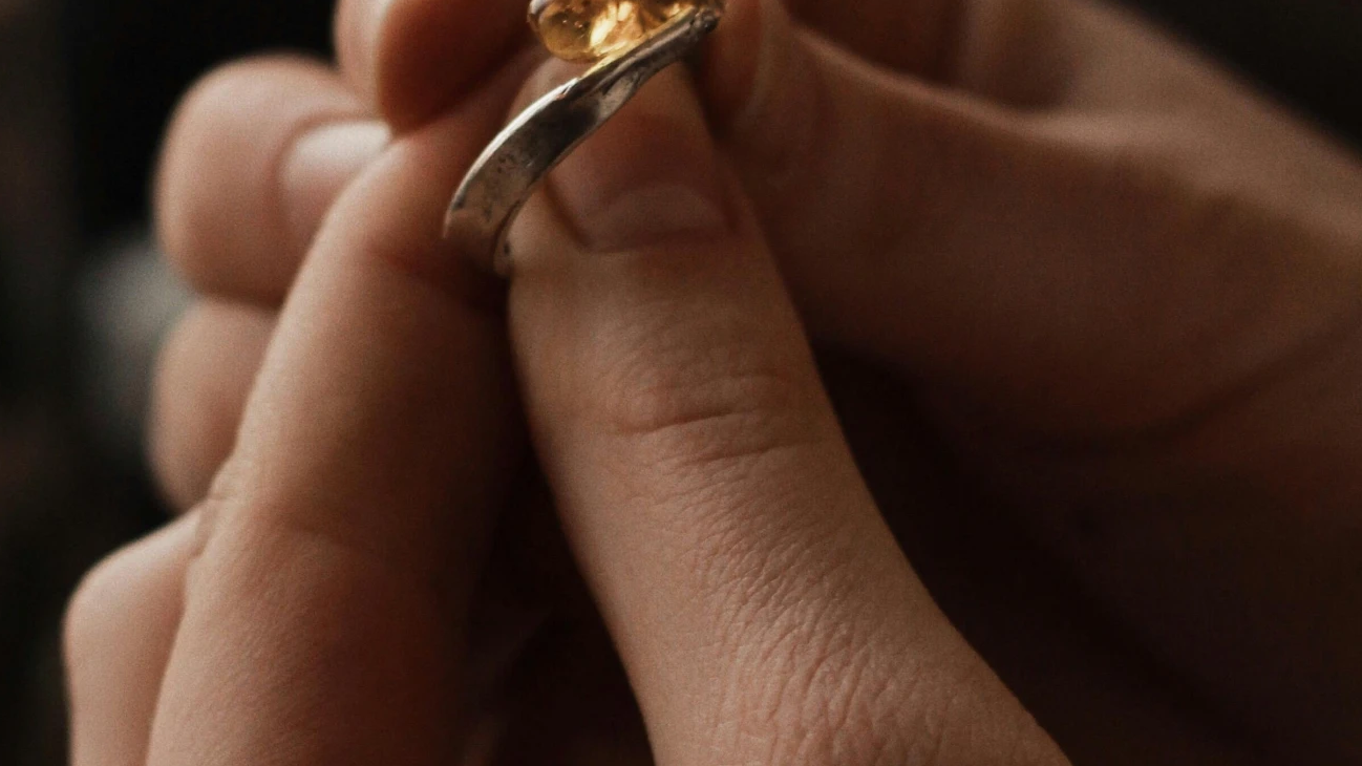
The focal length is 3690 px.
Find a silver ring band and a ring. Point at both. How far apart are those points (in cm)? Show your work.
Silver ring band: pixel (557, 136), depth ≈ 22.3 cm
Ring: pixel (620, 56), depth ≈ 21.9 cm
Difference across the image ≈ 0.6 cm
Depth difference = 22.3 − 21.9 = 0.4 cm
Straight-line distance = √(difference across the image² + depth difference²) = √(0.6² + 0.4²) = 0.7 cm
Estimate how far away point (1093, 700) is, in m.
0.296
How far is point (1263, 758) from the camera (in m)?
0.301
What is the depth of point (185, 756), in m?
0.222
